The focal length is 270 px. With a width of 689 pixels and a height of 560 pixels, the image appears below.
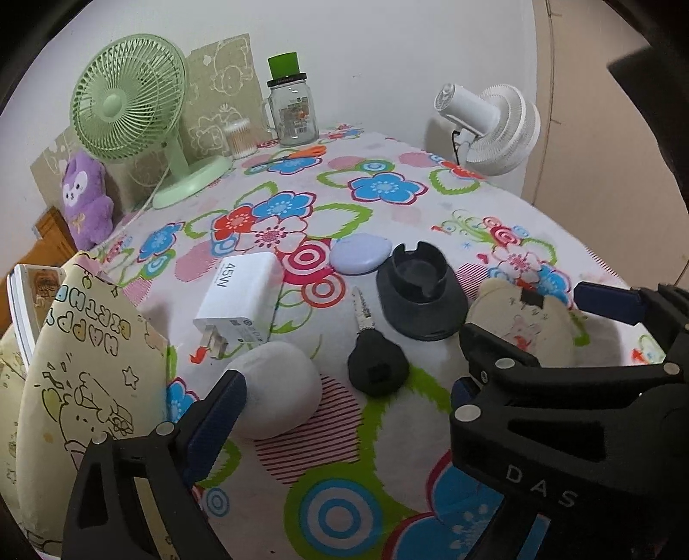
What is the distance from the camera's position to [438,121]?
25.10 inches

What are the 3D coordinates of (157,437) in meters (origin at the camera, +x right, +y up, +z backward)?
(-0.063, -0.045, -0.062)

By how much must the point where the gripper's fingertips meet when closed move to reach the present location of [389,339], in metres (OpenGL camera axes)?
(0.024, 0.013, -0.016)

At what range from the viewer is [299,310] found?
0.169 m

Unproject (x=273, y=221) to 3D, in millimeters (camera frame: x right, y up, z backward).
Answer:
(-73, 79, -247)

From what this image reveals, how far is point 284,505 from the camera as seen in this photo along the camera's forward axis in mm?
94

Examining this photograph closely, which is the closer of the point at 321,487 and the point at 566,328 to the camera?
the point at 321,487

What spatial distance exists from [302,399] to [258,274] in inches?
3.27

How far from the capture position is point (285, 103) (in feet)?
1.181

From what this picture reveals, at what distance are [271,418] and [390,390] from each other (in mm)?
58

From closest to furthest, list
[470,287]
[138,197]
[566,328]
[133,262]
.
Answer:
[566,328]
[470,287]
[133,262]
[138,197]

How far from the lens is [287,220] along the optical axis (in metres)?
0.242

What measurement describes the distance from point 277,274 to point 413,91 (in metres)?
0.706

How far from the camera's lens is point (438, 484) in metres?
0.093

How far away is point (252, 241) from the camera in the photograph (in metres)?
0.230

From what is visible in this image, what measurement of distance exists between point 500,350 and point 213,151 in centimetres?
62.4

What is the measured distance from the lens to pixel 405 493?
0.093m

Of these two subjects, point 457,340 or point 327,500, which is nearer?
point 327,500

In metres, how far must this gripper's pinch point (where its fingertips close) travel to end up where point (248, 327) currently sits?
0.060

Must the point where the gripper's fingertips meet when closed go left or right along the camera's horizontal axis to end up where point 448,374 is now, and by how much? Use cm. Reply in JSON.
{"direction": "right", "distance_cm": 5.3}

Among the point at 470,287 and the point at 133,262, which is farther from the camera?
the point at 133,262

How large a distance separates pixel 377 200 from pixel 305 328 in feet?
0.503

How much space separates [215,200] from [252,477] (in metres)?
0.338

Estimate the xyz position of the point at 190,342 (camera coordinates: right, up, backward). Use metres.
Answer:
(-0.110, -0.029, -0.162)

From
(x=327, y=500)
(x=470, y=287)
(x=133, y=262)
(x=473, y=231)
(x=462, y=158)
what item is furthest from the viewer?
(x=462, y=158)

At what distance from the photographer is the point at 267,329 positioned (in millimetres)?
156

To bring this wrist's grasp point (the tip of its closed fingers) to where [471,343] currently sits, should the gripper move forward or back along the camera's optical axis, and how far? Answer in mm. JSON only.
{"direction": "back", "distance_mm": 20}
